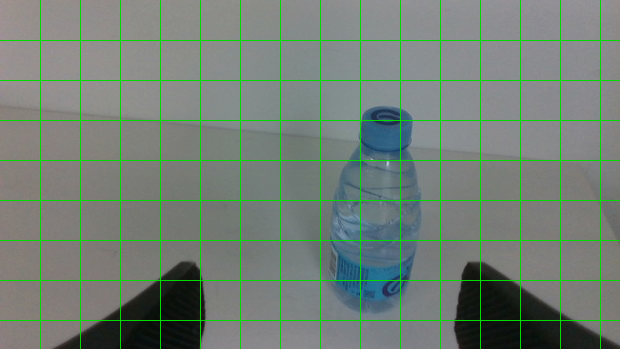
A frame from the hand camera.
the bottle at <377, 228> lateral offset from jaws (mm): right 37
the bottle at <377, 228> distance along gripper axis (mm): 157
